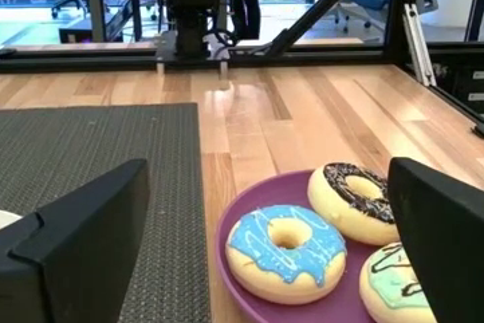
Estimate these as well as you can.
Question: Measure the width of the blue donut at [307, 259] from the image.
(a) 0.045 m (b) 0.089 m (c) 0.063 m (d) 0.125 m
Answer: (c) 0.063 m

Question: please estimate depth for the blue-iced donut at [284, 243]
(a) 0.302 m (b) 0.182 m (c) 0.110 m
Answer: (a) 0.302 m

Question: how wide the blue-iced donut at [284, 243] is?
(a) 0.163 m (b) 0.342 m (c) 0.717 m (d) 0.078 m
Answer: (d) 0.078 m

